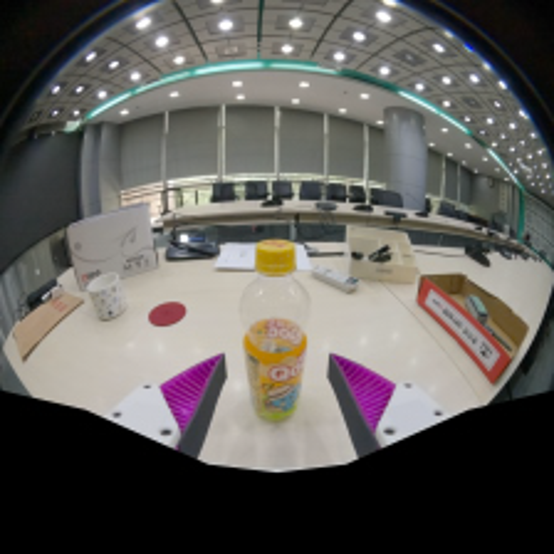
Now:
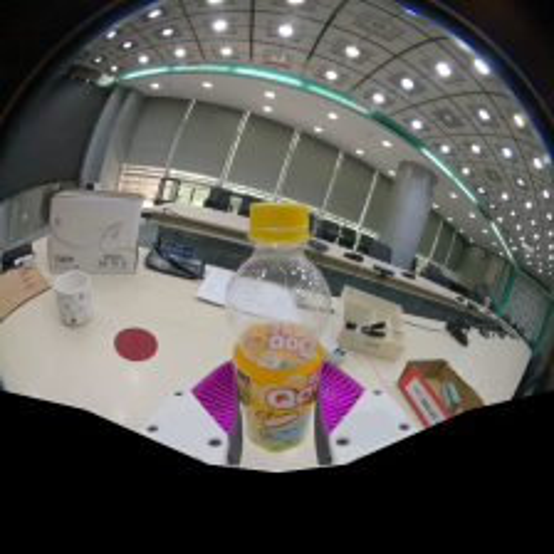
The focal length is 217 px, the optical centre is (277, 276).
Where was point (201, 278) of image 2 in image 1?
[218, 253]
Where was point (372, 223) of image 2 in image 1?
[376, 175]
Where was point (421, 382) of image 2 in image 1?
[440, 294]
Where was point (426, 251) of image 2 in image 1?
[436, 189]
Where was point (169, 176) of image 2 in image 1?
[168, 187]
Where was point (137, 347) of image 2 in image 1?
[168, 315]
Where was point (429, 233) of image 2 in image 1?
[433, 172]
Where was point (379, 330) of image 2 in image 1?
[385, 253]
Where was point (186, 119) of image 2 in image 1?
[167, 132]
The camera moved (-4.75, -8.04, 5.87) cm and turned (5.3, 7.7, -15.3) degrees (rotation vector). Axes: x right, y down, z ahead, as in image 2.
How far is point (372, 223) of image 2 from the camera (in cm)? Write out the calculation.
Match in image 1: (376, 175)
Lens distortion: too large to triangulate
Depth ≈ 624.5 cm
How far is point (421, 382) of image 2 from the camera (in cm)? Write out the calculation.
Match in image 1: (440, 294)
Lens distortion: too large to triangulate
Depth ≈ 36.3 cm
